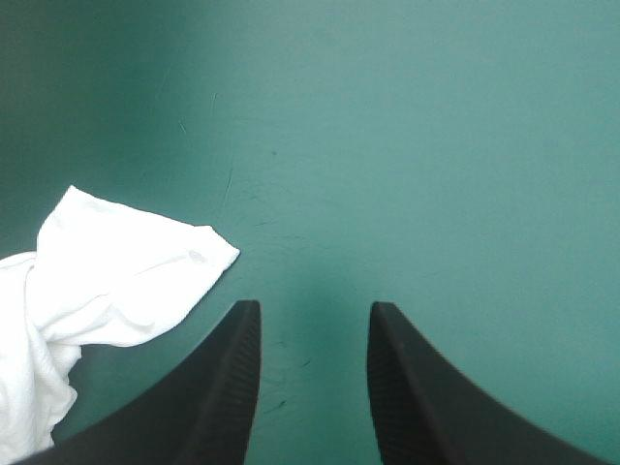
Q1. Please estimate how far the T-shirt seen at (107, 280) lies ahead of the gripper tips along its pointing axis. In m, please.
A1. 0.205m.

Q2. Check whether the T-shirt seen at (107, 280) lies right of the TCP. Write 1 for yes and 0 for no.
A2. 0

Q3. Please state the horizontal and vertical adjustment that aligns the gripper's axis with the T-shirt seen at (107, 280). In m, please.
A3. Left: 0.148m and down: 0.098m.

